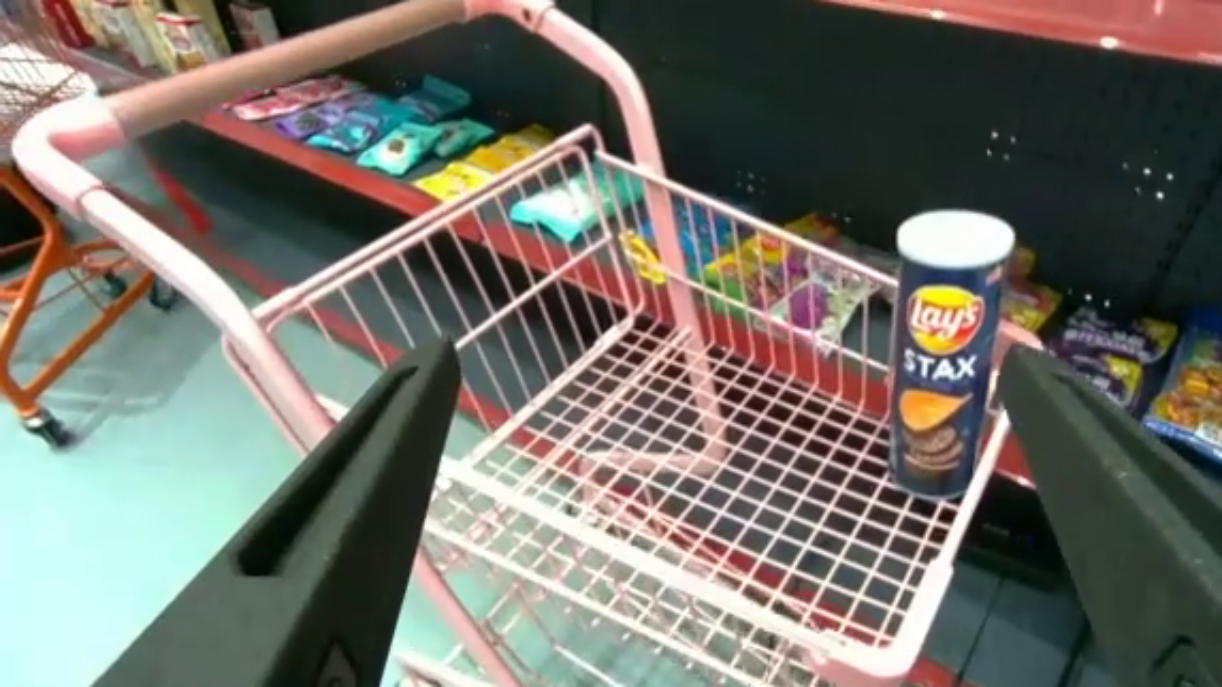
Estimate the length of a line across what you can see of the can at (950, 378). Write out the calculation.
Real size ≈ 20.7 cm
Endpoints: (946, 498), (956, 213)
Size in the image = sqrt((956 - 946)^2 + (498 - 213)^2) = 285 px
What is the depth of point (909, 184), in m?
0.917
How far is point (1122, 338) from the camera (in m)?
0.795
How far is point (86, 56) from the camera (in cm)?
176.3
